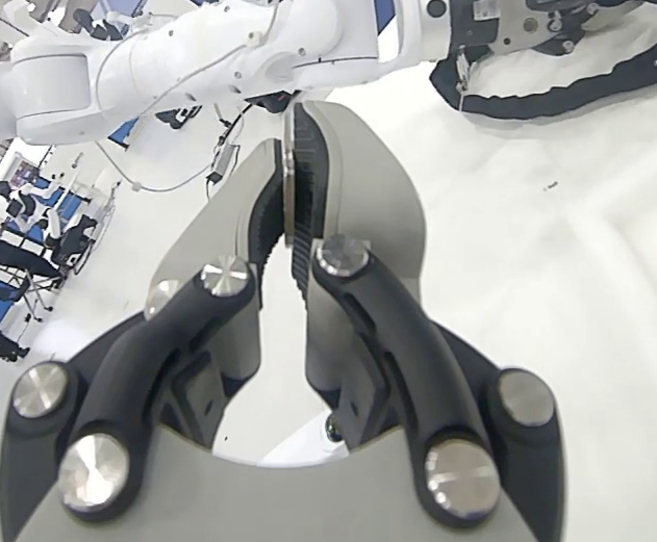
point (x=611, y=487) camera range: 30.9 cm.
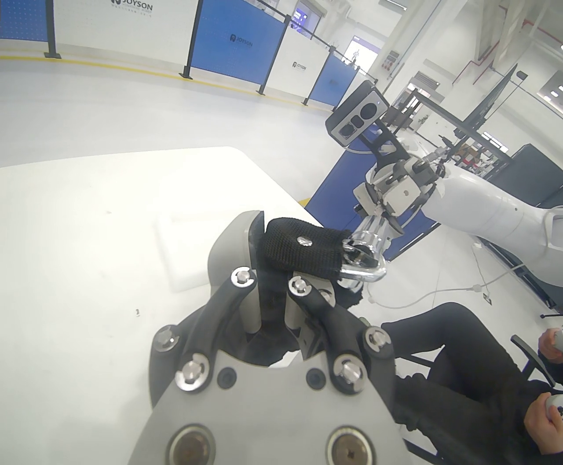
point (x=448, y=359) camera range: 73.8 cm.
